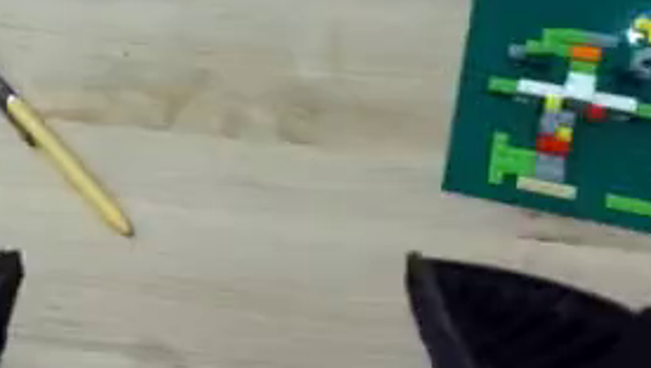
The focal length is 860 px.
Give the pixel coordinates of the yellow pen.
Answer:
[57, 156]

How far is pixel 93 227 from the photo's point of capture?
484 mm

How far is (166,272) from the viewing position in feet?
1.566

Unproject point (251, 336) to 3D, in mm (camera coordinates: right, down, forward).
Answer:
(-41, 83, 467)

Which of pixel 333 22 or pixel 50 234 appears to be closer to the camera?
pixel 50 234

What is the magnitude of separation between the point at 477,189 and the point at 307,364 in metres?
0.141

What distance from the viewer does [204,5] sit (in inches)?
21.65

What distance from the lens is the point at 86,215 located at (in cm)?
48.6

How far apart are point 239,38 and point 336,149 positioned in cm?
9.7

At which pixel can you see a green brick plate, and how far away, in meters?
[602, 102], 0.515 meters

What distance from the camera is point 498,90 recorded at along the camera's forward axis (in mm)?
529

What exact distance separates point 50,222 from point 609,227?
316 mm

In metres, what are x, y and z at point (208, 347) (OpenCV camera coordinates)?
(-0.063, 0.089, 0.462)

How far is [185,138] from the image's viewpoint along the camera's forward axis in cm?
51.2

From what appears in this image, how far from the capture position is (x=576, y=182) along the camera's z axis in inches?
20.17

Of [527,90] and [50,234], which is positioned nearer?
[50,234]

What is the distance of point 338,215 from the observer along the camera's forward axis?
499 mm

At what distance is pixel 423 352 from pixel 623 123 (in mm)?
182
